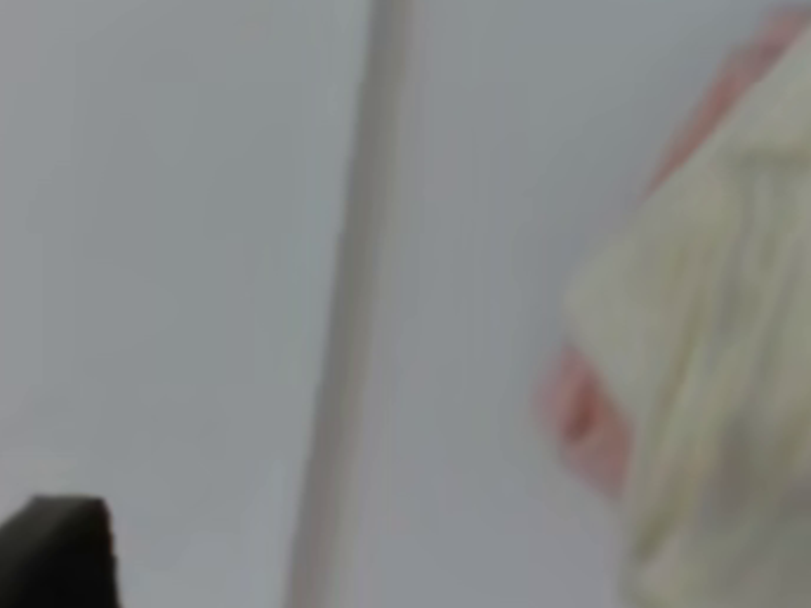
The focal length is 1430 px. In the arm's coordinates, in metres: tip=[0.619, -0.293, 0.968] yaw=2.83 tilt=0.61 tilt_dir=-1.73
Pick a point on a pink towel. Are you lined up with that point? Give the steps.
Pink towel: pixel (592, 437)
Where the gripper would land if it went straight down: (612, 523)
Gap right in the picture ≈ -0.004 m
Gap up in the picture ≈ 0.019 m
Picture right, in the arm's axes = (cos(yaw), sin(yaw)) = (cos(2.83), sin(2.83)) = (-0.952, 0.307)
Picture up, in the arm's axes = (-sin(yaw), cos(yaw)) = (-0.307, -0.952)
Move = gap right × picture right + gap up × picture up = -0.004 × (-0.952, 0.307) + 0.019 × (-0.307, -0.952) = (-0.002, -0.019) m
Goal = tip + move = (0.619, -0.293) + (-0.002, -0.019) = (0.617, -0.312) m
Length of the move = √((-0.002)² + (-0.019)²) = 0.019 m
Lined up (within 0.02 m)? 0.019 < 0.02, so yes
